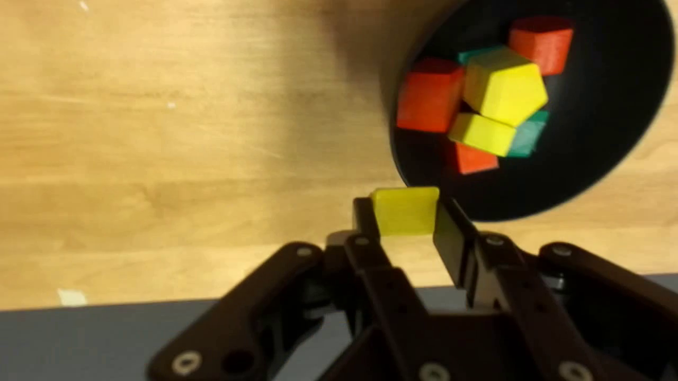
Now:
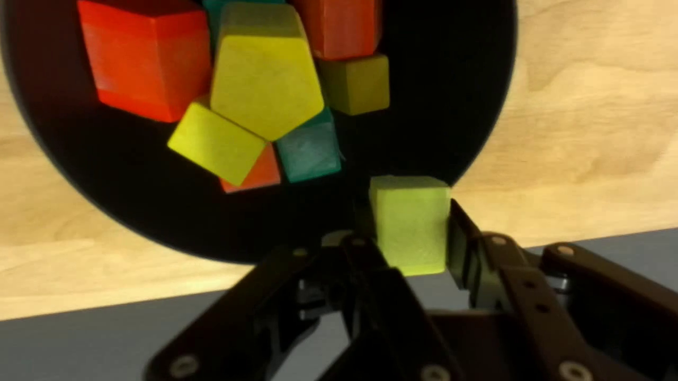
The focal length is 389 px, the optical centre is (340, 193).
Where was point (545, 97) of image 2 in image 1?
[645, 163]
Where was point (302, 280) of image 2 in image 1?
on the gripper
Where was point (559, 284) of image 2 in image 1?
on the gripper
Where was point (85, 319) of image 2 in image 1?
hidden
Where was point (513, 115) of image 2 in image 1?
[620, 174]
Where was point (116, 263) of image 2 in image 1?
hidden
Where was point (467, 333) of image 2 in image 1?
on the gripper
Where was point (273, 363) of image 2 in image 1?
on the gripper
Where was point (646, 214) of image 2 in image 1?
out of view
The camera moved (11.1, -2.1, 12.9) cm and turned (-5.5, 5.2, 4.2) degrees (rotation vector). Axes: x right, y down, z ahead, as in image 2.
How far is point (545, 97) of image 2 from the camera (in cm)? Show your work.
In image 1: (645, 163)
Lens distortion: small
With the camera's turn undone = (645, 163) rotated by (5.5, -5.2, -4.2) degrees = (591, 108)
Shift in x = 591 − 545 = 46 px
Pixels from centre = 591 − 340 = 251 px
Depth = (focal length × move right − pixels from centre × move ahead) ÷ shift = (389 × 11.1 − 251 × 12.9) ÷ 46 = (4317.9 − 3237.9) ÷ 46 = 1080 ÷ 46 = 23.5 cm
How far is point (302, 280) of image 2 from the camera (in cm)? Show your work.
In image 1: it moves with the camera, so can't triangulate
Depth by eye ≈ 11.0 cm
